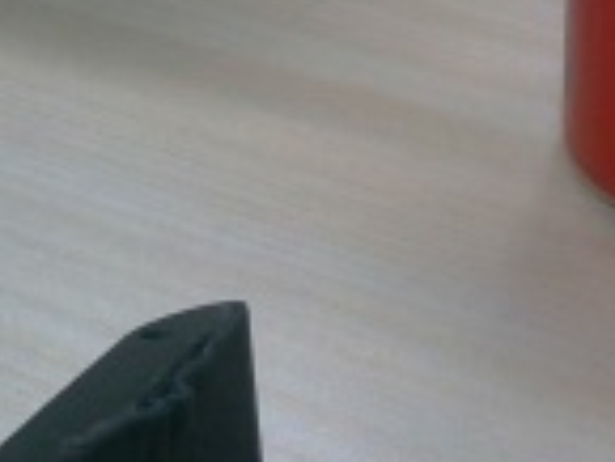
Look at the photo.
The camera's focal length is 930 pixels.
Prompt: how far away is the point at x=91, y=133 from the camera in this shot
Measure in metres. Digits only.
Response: 0.215

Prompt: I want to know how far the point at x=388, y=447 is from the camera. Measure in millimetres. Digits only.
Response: 150

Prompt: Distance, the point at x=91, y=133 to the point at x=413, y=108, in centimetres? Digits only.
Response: 6.9

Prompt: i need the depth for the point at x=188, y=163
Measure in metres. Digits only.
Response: 0.204

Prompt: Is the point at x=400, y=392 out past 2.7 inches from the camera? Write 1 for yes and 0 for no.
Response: 1

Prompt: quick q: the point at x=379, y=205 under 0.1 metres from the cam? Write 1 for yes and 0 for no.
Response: 0

